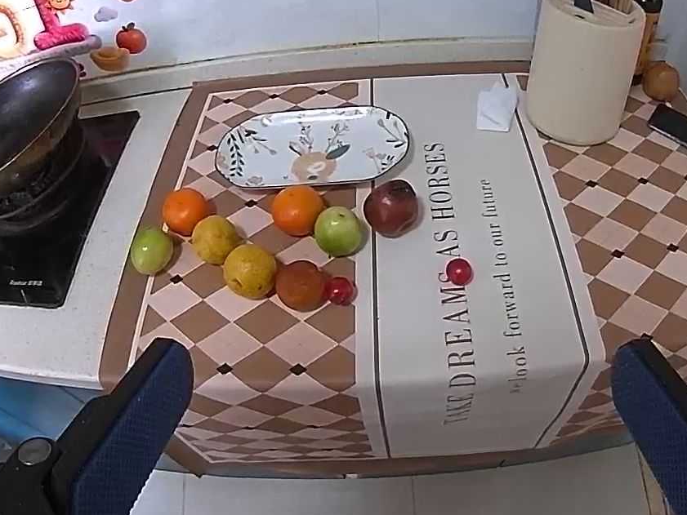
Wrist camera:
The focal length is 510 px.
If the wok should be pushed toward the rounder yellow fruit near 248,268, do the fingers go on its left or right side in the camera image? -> left
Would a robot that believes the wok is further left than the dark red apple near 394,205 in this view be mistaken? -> no
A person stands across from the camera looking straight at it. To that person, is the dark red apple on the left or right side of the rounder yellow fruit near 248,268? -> left
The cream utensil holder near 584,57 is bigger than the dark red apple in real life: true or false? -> true
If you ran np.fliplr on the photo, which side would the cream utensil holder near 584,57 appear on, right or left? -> left
